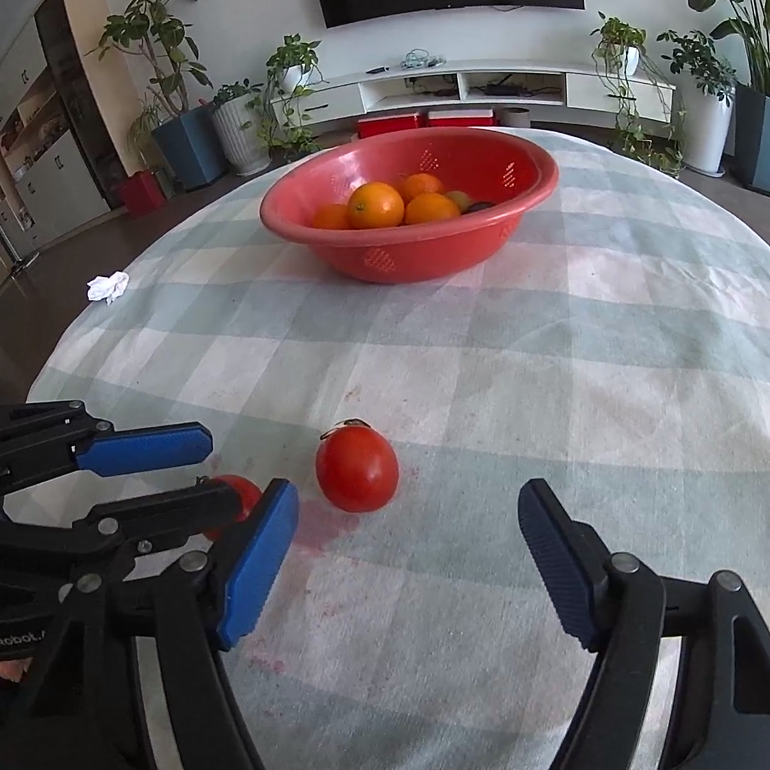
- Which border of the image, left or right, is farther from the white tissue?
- Right
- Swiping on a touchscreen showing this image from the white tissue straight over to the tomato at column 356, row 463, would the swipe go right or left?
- Right
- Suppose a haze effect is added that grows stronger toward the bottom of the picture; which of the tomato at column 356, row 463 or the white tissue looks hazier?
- The tomato
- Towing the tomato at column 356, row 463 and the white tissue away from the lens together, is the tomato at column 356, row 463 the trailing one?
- Yes
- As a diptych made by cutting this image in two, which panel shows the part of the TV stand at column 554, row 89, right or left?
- Right
